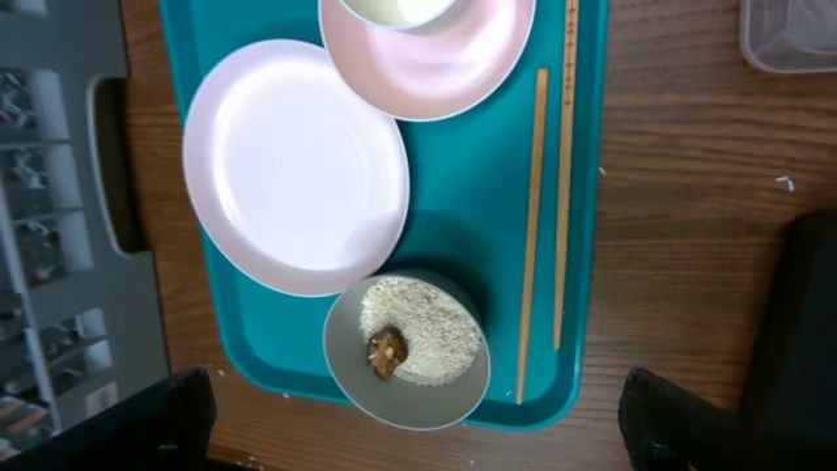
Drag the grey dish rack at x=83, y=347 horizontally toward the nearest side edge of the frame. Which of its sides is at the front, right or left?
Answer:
left
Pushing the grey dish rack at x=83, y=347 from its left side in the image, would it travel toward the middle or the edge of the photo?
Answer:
the middle
